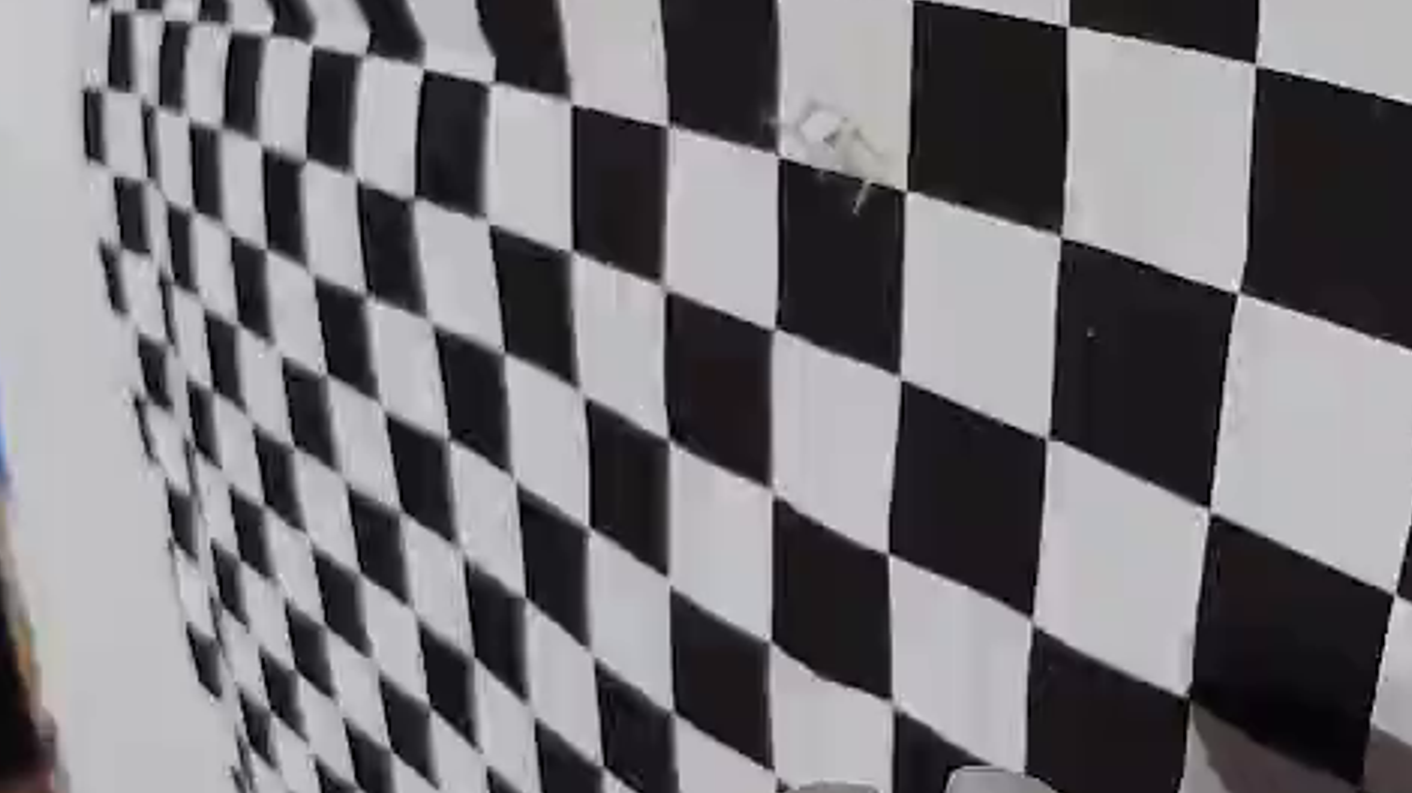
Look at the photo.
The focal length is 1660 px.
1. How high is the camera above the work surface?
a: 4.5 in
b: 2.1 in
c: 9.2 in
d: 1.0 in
a
